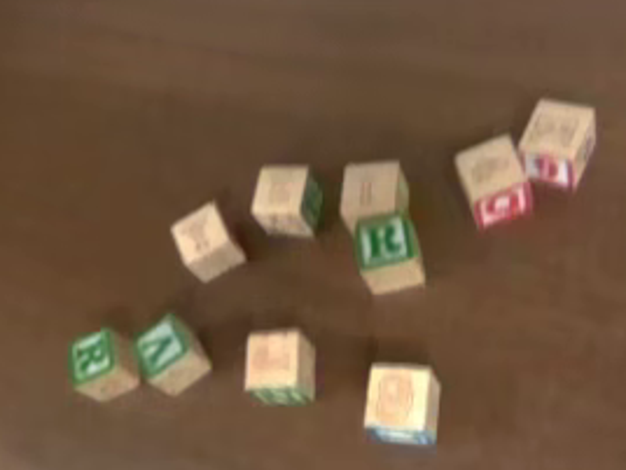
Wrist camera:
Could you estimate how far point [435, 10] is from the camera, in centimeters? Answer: 51.1 cm
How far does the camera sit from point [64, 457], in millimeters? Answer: 442 mm
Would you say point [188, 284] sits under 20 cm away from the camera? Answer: nope
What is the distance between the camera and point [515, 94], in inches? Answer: 18.2 in
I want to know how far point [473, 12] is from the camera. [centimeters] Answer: 50.0 cm
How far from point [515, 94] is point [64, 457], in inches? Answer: 13.6 in
